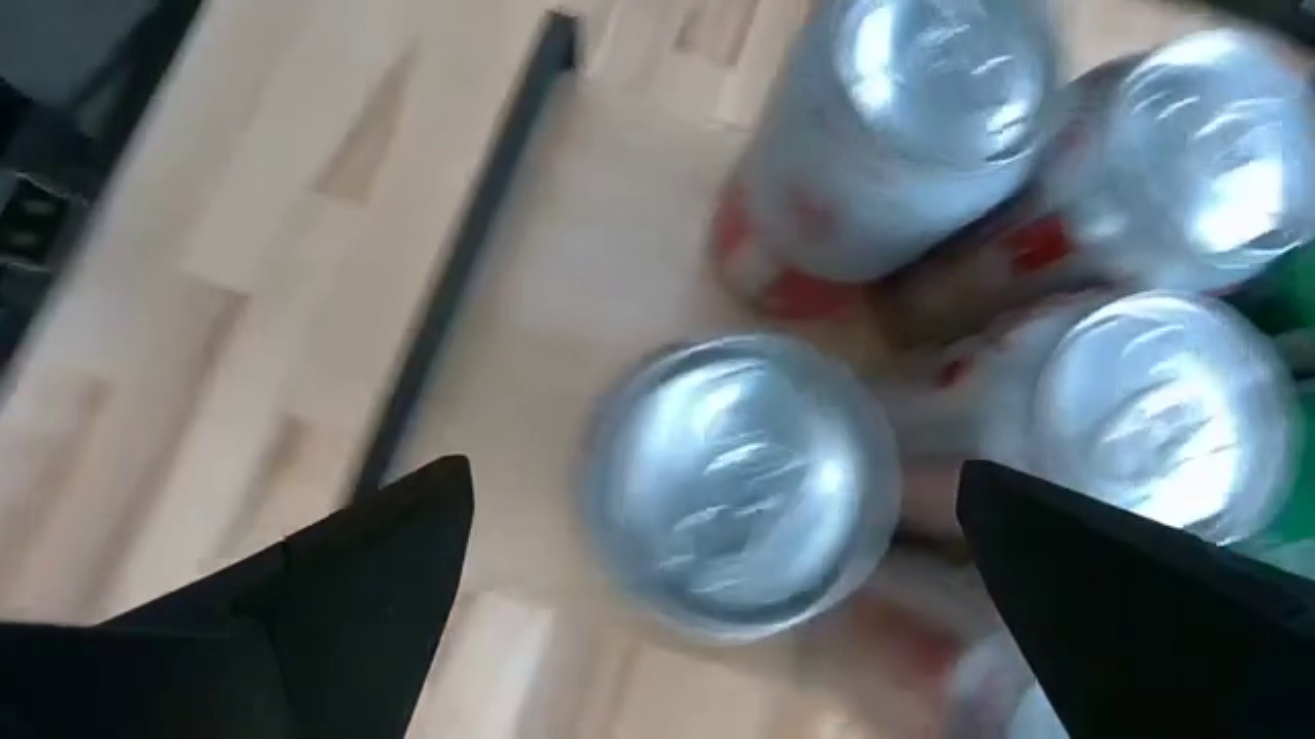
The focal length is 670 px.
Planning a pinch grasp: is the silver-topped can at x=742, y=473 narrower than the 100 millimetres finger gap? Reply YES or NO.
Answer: YES
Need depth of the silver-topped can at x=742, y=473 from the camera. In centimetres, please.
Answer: 12.6 centimetres
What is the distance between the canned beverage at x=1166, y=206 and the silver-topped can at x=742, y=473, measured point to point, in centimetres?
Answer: 11.3 centimetres
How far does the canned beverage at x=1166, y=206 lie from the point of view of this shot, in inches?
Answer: 5.8 inches
